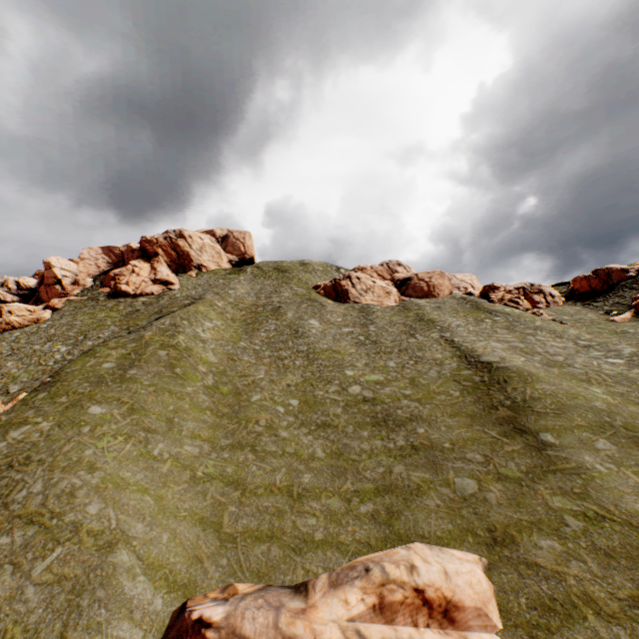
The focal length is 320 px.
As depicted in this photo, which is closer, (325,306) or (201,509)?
(201,509)

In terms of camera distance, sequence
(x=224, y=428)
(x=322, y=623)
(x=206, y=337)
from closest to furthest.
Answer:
(x=322, y=623)
(x=224, y=428)
(x=206, y=337)

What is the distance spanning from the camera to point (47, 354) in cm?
4244

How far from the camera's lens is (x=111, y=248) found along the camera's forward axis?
72250 millimetres

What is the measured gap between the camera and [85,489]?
15.6 m

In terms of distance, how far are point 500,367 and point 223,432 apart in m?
23.8

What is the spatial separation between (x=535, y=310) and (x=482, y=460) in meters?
36.7

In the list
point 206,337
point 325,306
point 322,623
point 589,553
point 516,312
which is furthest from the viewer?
point 325,306

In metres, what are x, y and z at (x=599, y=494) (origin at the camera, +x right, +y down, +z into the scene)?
(13.42, 8.39, 15.30)

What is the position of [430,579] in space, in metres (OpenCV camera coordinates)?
(3.95, 9.23, 11.34)

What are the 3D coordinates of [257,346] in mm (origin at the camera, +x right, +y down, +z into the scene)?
(-7605, 3346, 38938)

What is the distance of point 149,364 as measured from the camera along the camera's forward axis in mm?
29578

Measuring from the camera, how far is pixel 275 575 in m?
13.8

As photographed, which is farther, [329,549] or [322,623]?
[329,549]

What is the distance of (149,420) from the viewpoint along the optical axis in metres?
22.4

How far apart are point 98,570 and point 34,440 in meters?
11.0

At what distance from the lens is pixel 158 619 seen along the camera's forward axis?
38.4ft

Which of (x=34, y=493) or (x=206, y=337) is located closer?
(x=34, y=493)

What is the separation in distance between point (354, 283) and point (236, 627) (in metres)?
53.9

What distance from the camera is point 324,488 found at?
18688 mm

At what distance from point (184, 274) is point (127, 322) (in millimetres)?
22140

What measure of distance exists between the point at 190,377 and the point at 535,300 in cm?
5321

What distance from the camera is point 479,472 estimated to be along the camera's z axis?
18.0 m
